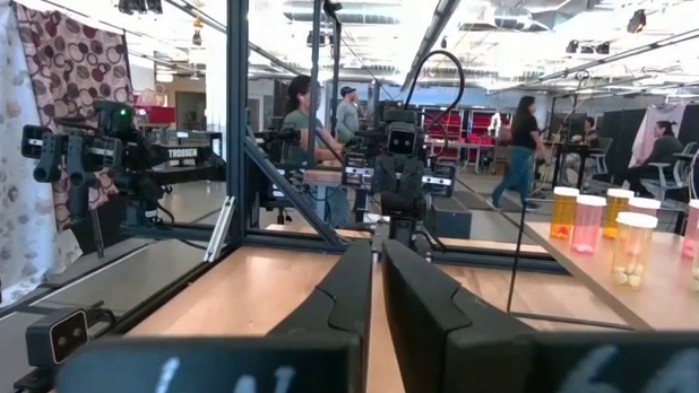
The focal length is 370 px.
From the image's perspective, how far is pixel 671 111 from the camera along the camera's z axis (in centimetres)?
421.4

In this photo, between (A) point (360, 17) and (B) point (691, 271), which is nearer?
(B) point (691, 271)

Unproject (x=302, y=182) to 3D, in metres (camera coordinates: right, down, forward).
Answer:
(-0.284, -0.086, 2.203)

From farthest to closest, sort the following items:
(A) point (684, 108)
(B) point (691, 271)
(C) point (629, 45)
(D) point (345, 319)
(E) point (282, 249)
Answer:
1. (C) point (629, 45)
2. (A) point (684, 108)
3. (E) point (282, 249)
4. (B) point (691, 271)
5. (D) point (345, 319)

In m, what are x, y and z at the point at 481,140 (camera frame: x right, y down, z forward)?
(1.798, -0.766, 4.979)

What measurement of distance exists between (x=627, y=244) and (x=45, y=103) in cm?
309.0

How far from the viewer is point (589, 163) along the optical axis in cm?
495.4

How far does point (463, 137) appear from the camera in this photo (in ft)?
16.65

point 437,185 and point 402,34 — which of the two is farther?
point 402,34

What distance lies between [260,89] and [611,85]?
4.57 meters

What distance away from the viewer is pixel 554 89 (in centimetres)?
490.3

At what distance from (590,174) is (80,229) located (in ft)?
18.99

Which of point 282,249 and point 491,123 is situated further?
point 491,123

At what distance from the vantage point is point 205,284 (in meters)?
0.60

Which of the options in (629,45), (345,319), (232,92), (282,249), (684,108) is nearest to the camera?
(345,319)

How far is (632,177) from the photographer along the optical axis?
14.978 ft

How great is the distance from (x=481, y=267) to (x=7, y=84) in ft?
9.11

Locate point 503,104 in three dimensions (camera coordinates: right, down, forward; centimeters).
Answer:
(210.9, -126.1, 497.0)

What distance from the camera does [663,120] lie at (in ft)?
14.12

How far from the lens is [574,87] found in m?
4.87

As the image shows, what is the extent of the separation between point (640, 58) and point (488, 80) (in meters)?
1.85

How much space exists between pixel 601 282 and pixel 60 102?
10.364ft

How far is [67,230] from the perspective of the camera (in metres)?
2.57
